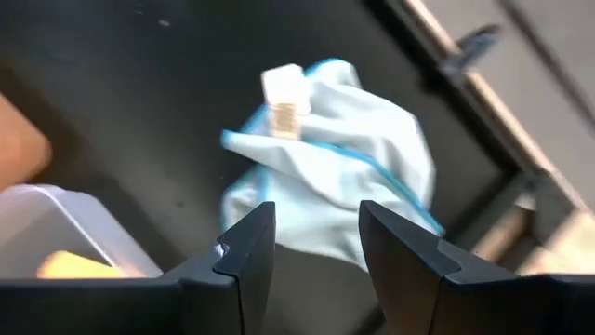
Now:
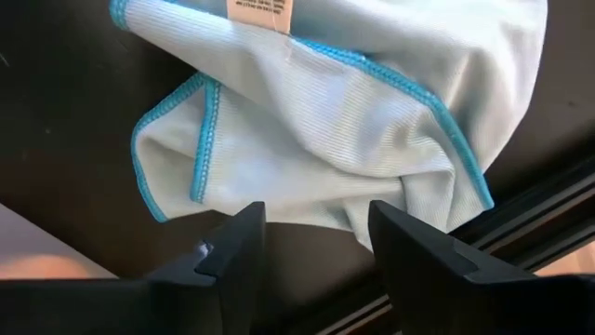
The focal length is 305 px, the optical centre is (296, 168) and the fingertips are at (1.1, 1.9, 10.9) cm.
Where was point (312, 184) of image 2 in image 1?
[321, 214]
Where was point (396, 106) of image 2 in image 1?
[356, 167]
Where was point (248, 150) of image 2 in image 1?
[284, 198]
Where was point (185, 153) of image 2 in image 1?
[250, 206]
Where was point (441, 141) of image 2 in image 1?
[386, 184]
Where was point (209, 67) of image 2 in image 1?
[266, 157]
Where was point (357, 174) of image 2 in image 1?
[344, 207]
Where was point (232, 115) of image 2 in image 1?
[275, 182]
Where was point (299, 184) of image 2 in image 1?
[314, 216]
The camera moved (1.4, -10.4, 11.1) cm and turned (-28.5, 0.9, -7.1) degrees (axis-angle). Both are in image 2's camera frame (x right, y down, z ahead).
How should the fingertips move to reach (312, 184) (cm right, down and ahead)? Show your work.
Match in image 1: (321, 214)
Lens distortion: small
Corrected for the turn = (321, 214) rotated by (28.5, -0.9, 7.1) degrees = (321, 61)
Disparity in y = 61 − 184 = -123 px
Pixels from centre = 61 − 168 = -107 px
Depth = (focal length × move down − pixels from centre × move ahead) ÷ disparity = (305 × (-10.4) − (-107) × 11.1) ÷ (-123) = (-3172 − (-1187.7)) ÷ (-123) = -1984.3 ÷ (-123) = 16.1 cm
Right of the camera = (x − centre x) × depth ÷ focal length = (312 − 296) × 16.1 ÷ 305 = 0.8 cm
Down from the camera = (y − centre y) × depth ÷ focal length = (184 − 168) × 16.1 ÷ 305 = 0.8 cm
Offset = (right, down, depth) − fingertips = (0.8, 0.8, 16.1) − (1.1, 1.9, 10.9) = (-0.3, -1.1, 5.2) cm
Between the fingers? no
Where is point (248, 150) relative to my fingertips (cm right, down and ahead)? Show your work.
Match in image 1: (284, 198)
Lens distortion: small
Corrected for the turn = (284, 198) rotated by (28.5, -0.9, 7.1) degrees = (284, 37)
Disparity in y = 37 − 150 = -113 px
Pixels from centre = 37 − 168 = -131 px
Depth = (focal length × move down − pixels from centre × move ahead) ÷ disparity = (305 × (-10.4) − (-131) × 11.1) ÷ (-113) = (-3172 − (-1454.1)) ÷ (-113) = -1717.9 ÷ (-113) = 15.2 cm
Right of the camera = (x − centre x) × depth ÷ focal length = (248 − 296) × 15.2 ÷ 305 = -2.4 cm
Down from the camera = (y − centre y) × depth ÷ focal length = (150 − 168) × 15.2 ÷ 305 = -0.9 cm
Offset = (right, down, depth) − fingertips = (-2.4, -0.9, 15.2) − (1.1, 1.9, 10.9) = (-3.5, -2.8, 4.3) cm
Between the fingers? no
